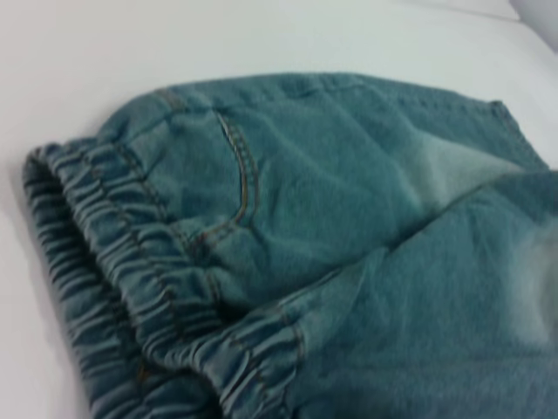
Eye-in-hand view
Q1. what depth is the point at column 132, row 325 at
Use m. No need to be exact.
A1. around 0.21 metres

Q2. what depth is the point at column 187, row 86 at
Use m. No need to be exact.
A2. around 0.31 metres

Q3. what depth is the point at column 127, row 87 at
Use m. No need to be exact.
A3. around 0.30 metres

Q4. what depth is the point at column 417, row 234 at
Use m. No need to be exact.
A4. around 0.32 metres

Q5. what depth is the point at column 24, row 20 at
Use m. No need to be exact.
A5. around 0.29 metres

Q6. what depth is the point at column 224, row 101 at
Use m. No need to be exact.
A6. around 0.32 metres

